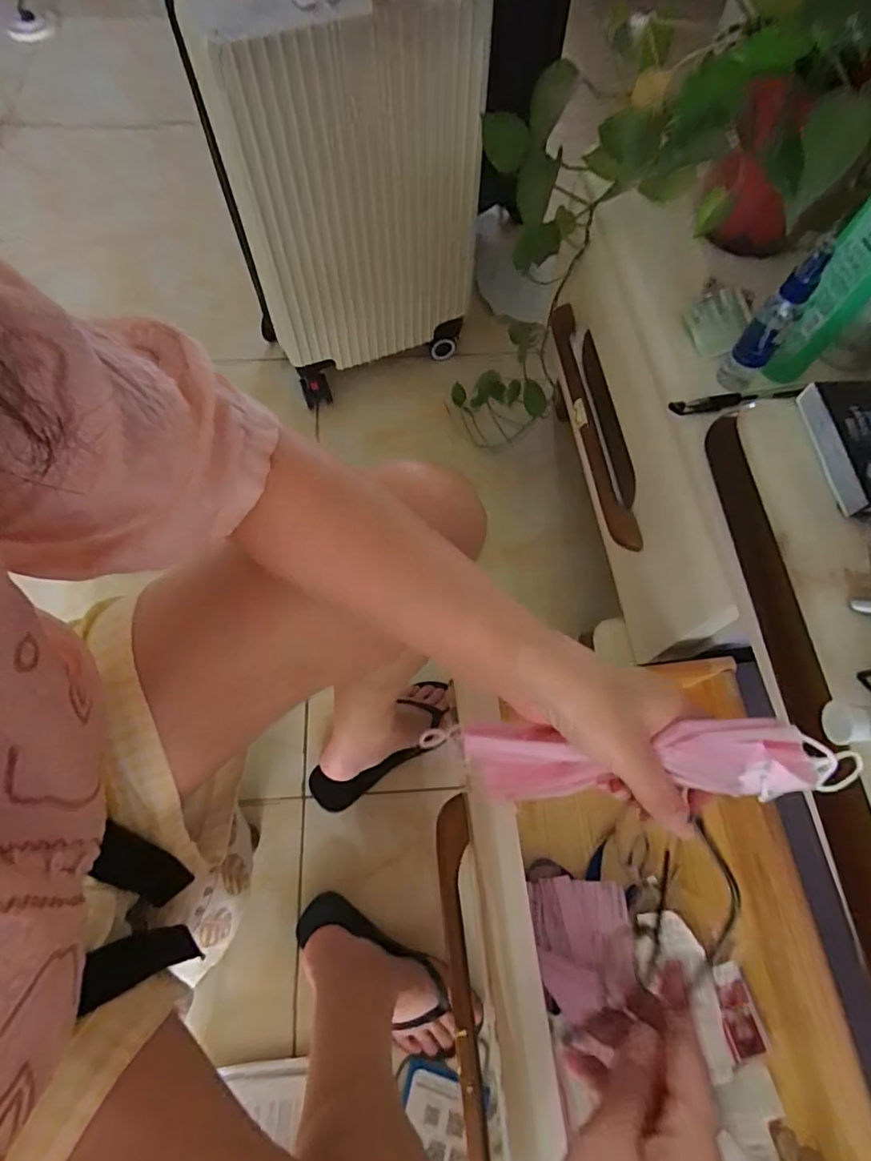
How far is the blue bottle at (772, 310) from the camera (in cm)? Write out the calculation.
Edge pixels: (828, 240), (726, 390)
Real size ≈ 15.2 cm
Apparent size = √((828 - 726)² + (390 - 240)²) = 181 px
Focal length ≈ 540 px
Depth = focal length × real size / apparent size = 540 × 15.2 / 181 = 45.3 cm
